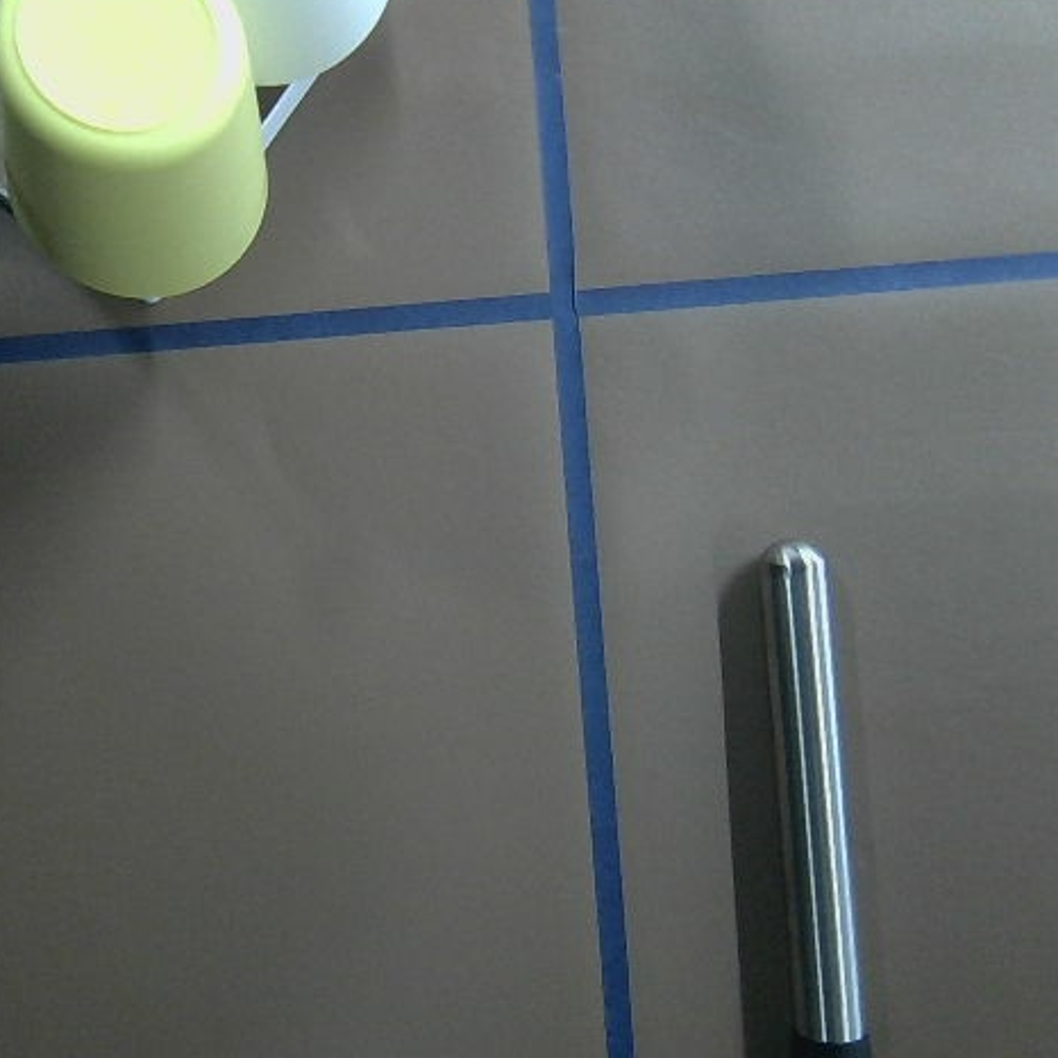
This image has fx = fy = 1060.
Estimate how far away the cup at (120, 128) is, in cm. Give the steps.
Actual size ≈ 6.2 cm
Opposite edges: (3, 143), (257, 111)
Size in the image = √((257 - 3)² + (143 - 111)²) = 256 px
Distance from the camera = focal length × actual size / size in the image = 1060 × 6.2 / 256 = 25.7 cm
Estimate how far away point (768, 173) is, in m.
0.385
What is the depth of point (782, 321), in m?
0.385
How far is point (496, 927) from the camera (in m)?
0.389
